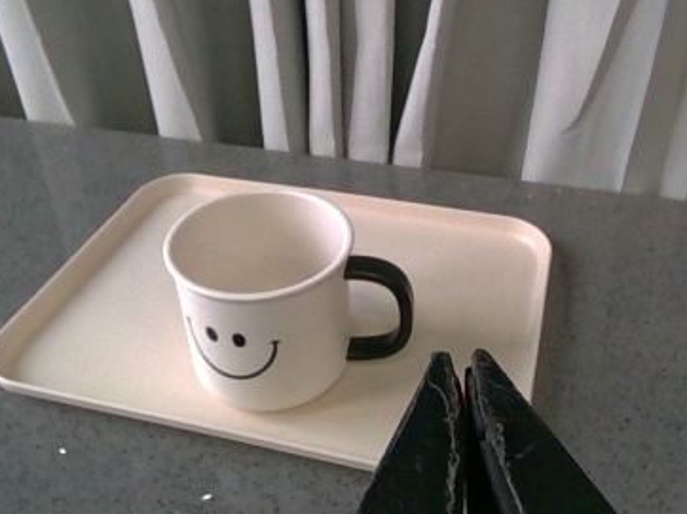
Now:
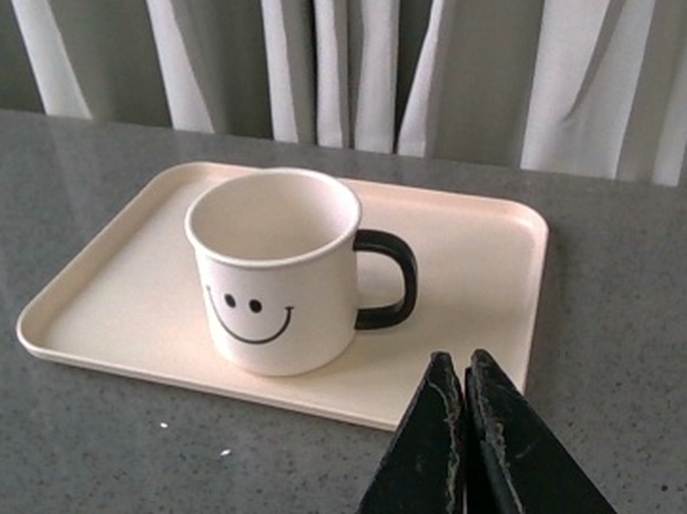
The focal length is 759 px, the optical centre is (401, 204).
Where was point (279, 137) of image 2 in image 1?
[270, 145]
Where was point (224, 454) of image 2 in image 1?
[205, 499]
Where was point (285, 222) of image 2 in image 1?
[271, 250]
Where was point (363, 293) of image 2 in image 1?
[356, 318]
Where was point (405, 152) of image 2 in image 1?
[401, 162]
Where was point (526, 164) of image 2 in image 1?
[528, 175]
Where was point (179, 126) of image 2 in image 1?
[165, 132]
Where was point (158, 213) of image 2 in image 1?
[139, 229]
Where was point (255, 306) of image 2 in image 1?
[238, 340]
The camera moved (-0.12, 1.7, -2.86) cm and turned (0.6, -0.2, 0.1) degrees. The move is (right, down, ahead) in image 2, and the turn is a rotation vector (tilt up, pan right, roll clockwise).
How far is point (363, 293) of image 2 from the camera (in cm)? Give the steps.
Same point in image 1: (356, 318)
Lens distortion: small
With the camera's turn undone = (356, 318) rotated by (-0.6, 0.2, -0.1) degrees = (359, 326)
Parallax in y = 326 - 293 = 33 px
Pixels from centre = 326 - 204 = 122 px
Depth = (focal length · move down - pixels from centre · move ahead) / parallax = (759 · 1.7 - 122 · (-2.86)) / 33 = (1290.3 - (-348.92)) / 33 = 1639.22 / 33 = 49.7 cm
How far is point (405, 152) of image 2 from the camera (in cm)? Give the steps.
Same point in image 1: (401, 162)
Lens distortion: small
With the camera's turn undone = (401, 162) rotated by (-0.6, 0.2, -0.1) degrees = (404, 170)
Parallax in y = 170 - 152 = 18 px
Pixels from centre = 170 - 204 = -34 px
Depth = (focal length · move down - pixels from centre · move ahead) / parallax = (759 · 1.7 - (-34) · (-2.86)) / 18 = (1290.3 - 97.24) / 18 = 1193.06 / 18 = 66.3 cm
